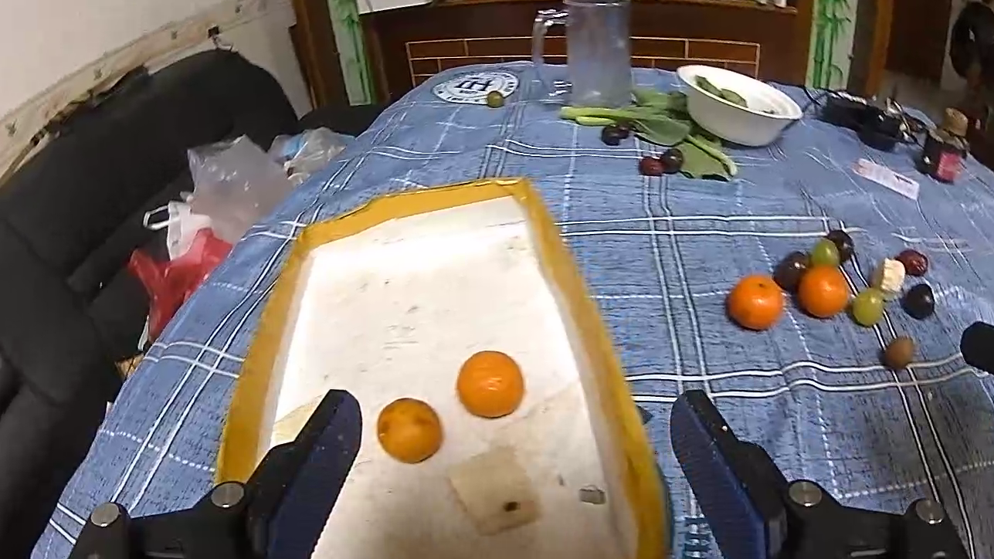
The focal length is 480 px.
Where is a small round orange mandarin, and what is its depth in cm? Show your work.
Position in the image: (490, 379)
Edge pixels: (456, 384), (524, 384)
Span in the image = 524 − 456 = 68 px
Physical span ≈ 3.4 cm
Distance from the camera = focal length × physical span / span in the image = 480 × 3.4 / 68 = 24.0 cm
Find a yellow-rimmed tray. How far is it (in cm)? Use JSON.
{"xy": [392, 292], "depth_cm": 33.0}
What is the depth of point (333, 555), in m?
0.18
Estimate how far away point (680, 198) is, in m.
0.39
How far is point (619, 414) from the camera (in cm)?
19.1
